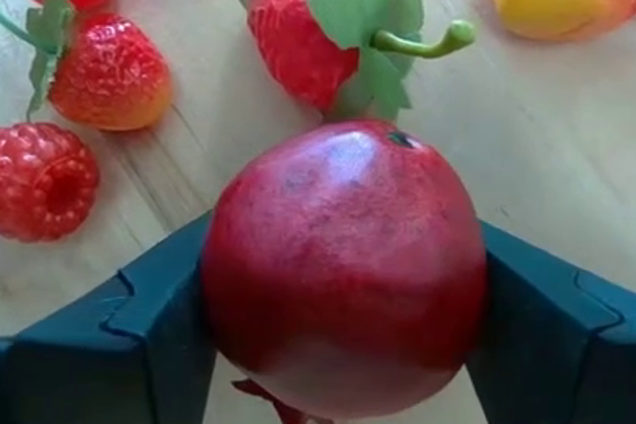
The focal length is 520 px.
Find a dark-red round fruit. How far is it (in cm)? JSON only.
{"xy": [343, 267], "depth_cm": 6.9}
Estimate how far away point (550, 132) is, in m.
0.118
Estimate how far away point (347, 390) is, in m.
0.072
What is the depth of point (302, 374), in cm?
7.2
